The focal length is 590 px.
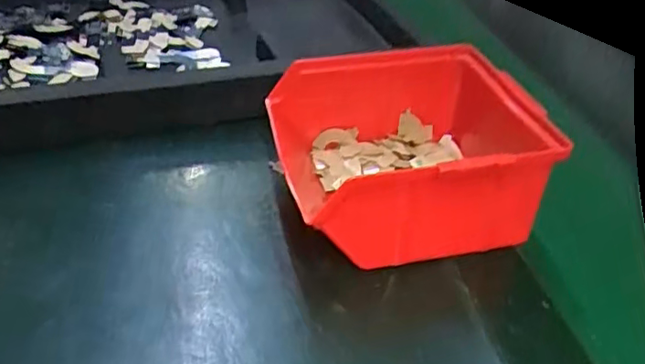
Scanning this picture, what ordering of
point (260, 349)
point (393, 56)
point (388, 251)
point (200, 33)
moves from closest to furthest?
1. point (260, 349)
2. point (388, 251)
3. point (393, 56)
4. point (200, 33)

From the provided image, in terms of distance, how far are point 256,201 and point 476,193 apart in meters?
0.13

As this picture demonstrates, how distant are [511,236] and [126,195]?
215 millimetres

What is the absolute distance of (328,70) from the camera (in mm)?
338

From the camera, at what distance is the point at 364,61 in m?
0.34

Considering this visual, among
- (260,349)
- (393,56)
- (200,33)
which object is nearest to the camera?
(260,349)

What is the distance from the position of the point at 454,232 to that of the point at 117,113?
21.7 centimetres

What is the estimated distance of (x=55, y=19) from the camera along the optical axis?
18.54 inches

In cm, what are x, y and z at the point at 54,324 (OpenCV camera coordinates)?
(-11.9, 6.3, 26.0)

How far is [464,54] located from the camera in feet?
1.13

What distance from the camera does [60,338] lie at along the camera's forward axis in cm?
25.5

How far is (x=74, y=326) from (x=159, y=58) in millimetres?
230

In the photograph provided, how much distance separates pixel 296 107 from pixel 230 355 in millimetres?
158

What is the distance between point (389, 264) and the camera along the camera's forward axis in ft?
0.98

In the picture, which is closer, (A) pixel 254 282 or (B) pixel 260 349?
(B) pixel 260 349

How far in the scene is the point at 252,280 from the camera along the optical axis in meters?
0.29

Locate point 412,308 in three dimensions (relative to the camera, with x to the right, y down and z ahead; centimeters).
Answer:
(4.4, 6.1, 28.5)

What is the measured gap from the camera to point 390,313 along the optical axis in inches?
11.15

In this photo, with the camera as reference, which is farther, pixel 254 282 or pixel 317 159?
pixel 317 159

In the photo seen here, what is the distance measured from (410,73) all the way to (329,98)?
0.05 meters

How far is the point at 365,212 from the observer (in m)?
0.27

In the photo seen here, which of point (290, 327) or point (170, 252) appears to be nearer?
point (290, 327)

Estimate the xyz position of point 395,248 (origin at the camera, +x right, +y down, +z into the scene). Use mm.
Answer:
(36, 33, 289)
